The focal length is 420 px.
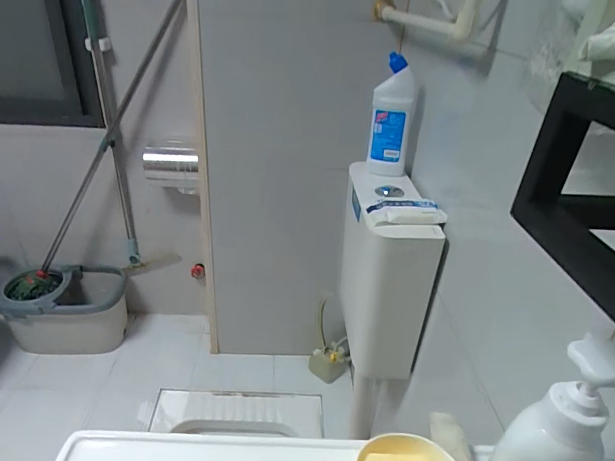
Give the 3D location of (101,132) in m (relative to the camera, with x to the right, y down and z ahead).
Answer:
(-0.683, -0.327, 1.350)

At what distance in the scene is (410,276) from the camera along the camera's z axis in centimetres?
80.9

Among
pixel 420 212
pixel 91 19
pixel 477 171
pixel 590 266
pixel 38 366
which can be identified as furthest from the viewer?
pixel 38 366

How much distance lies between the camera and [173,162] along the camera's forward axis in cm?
139.6

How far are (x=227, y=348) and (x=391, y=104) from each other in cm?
132.5

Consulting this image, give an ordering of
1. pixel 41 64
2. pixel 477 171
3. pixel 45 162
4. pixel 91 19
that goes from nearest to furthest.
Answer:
pixel 477 171
pixel 91 19
pixel 41 64
pixel 45 162

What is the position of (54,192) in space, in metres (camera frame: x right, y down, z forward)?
(-0.934, -0.139, 1.493)

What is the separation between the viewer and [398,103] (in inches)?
36.05

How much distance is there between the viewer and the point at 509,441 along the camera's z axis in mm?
345

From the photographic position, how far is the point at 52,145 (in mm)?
1391

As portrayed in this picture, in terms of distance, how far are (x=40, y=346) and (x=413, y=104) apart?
163.0 cm

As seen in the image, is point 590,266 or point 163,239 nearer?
point 590,266

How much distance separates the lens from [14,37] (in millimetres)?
1194

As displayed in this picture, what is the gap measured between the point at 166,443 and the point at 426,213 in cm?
55.7

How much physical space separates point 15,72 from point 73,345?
1.02 metres

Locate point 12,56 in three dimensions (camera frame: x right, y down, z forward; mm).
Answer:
(-903, -534, 1230)

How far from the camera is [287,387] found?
1.61 m

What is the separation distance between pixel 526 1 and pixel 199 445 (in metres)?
0.66

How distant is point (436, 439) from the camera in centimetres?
42.9

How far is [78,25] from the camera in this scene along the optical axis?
3.732 ft

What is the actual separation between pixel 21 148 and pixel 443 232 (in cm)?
139.9

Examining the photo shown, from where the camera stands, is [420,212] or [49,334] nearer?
[420,212]

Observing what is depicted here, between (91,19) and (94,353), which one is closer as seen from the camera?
(91,19)
